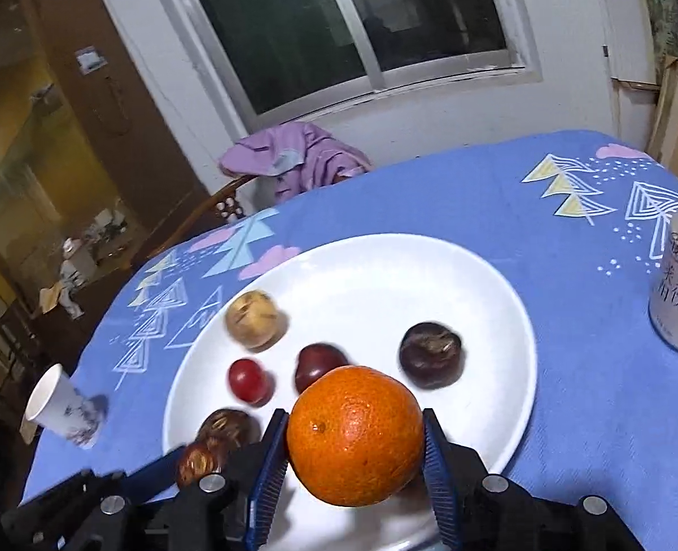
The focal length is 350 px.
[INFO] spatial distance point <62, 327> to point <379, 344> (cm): 162.0
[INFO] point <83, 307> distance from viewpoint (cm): 113.5
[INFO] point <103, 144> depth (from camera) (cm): 89.9
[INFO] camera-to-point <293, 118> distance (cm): 132.0
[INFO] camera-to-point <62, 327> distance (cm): 120.8
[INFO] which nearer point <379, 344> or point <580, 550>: point <580, 550>
